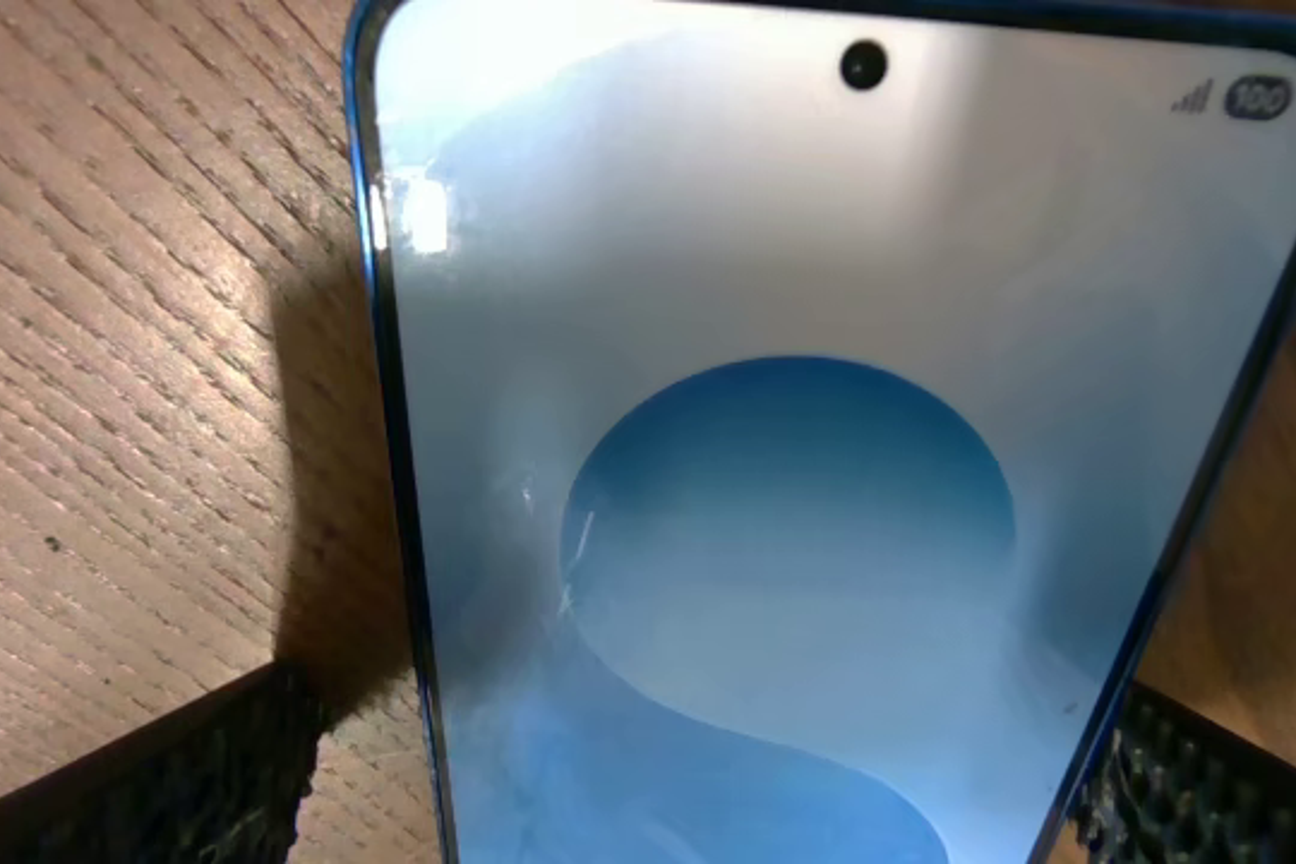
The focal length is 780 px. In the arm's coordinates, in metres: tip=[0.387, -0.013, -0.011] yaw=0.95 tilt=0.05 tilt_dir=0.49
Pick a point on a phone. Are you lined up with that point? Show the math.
Phone: at (838, 267)
Spot straight below the gripper: (689, 709)
Gap right in the image ≈ 0.011 m
Gap up in the image ≈ 0.057 m
Image right, in the arm's axes = (cos(yaw), sin(yaw)) = (cos(0.95), sin(0.95)) = (0.582, 0.813)
Image up, in the arm's axes = (-sin(yaw), cos(yaw)) = (-0.813, 0.582)
Move = gap right × image right + gap up × image up = 0.011 × (0.582, 0.813) + 0.057 × (-0.813, 0.582) = (-0.040, 0.042) m
New position = tip + move = (0.387, -0.013) + (-0.040, 0.042) = (0.347, 0.029) m
Distance to move = √((-0.040)² + 0.042²) = 0.058 m
Lined up (within 0.02 m)? 0.058 ≥ 0.02, so no
